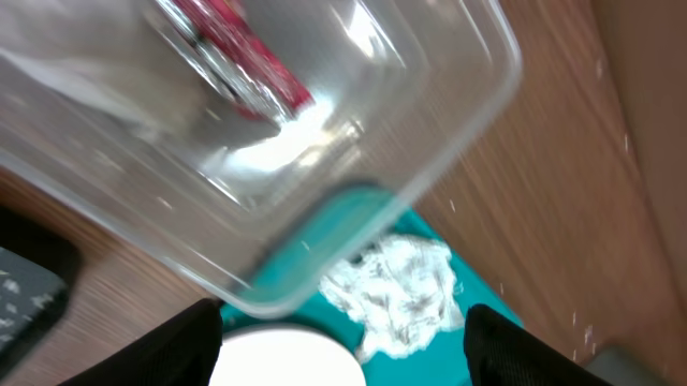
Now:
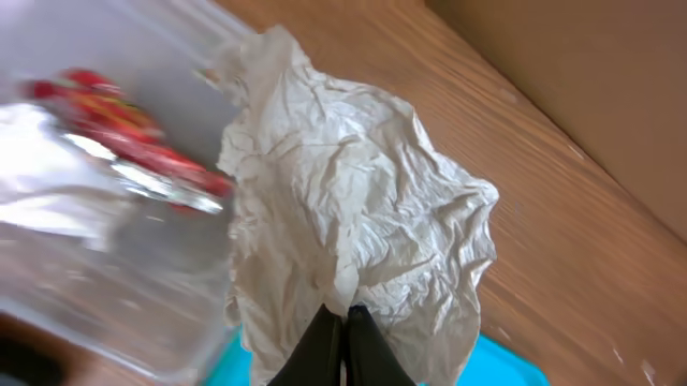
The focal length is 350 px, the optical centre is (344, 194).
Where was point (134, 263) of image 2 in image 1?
[179, 160]
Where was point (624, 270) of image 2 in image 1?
[609, 255]
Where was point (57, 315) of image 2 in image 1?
[83, 200]
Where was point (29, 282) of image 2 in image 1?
[51, 157]
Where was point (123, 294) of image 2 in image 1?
[162, 191]
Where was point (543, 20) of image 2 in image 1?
out of view
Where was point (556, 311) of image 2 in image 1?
[547, 278]
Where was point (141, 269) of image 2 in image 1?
[186, 168]
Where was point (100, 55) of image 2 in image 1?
out of view
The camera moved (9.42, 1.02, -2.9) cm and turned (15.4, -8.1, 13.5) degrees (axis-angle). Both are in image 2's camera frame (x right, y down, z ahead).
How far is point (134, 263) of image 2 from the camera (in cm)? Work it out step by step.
Match in image 1: (179, 160)
Lens distortion: small
Without the rotation = (179, 160) rotated by (-15.4, 8.1, -13.5) degrees = (240, 286)
Parallax in x = 240 − 134 = 106 px
Pixels from centre = 240 − 344 = -104 px
Depth = (focal length × move right − pixels from centre × move ahead) / parallax = (350 × 9.42 − (-104) × (-2.9)) / 106 = (3297 − 301.6) / 106 = 2995.4 / 106 = 28.3 cm
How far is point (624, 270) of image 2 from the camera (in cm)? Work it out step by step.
Match in image 1: (609, 255)
Lens distortion: small
Without the rotation = (609, 255) rotated by (-15.4, 8.1, -13.5) degrees = (741, 288)
Parallax in x = 741 − 624 = 117 px
Pixels from centre = 741 − 344 = 397 px
Depth = (focal length × move right − pixels from centre × move ahead) / parallax = (350 × 9.42 − 397 × (-2.9)) / 117 = (3297 − (-1151.3)) / 117 = 4448.3 / 117 = 38.0 cm
